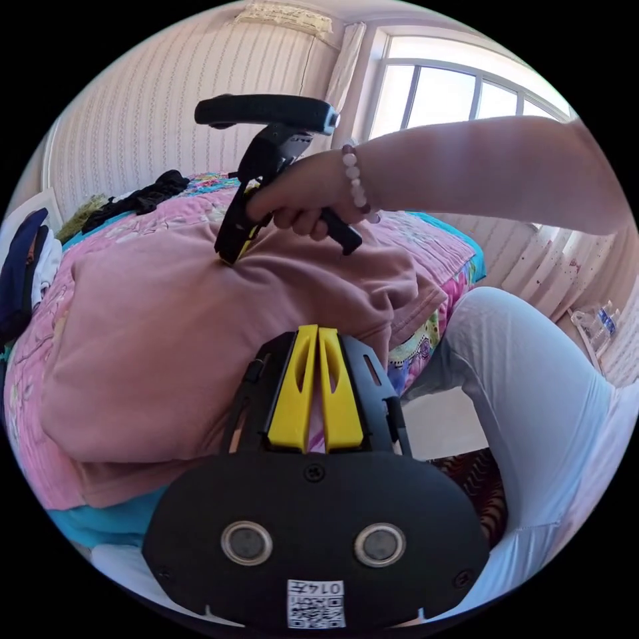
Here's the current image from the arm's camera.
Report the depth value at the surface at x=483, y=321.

0.279 m from the camera.

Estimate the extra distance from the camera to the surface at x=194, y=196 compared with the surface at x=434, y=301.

The surface at x=194, y=196 sits 0.312 m further back.

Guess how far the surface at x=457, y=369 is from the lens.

It's about 0.324 m away.

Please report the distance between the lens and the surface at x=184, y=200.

That's 0.503 m.

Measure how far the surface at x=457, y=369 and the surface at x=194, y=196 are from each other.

Approximately 1.045 m.

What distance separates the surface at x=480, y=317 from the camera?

The surface at x=480, y=317 sits about 0.289 m away.

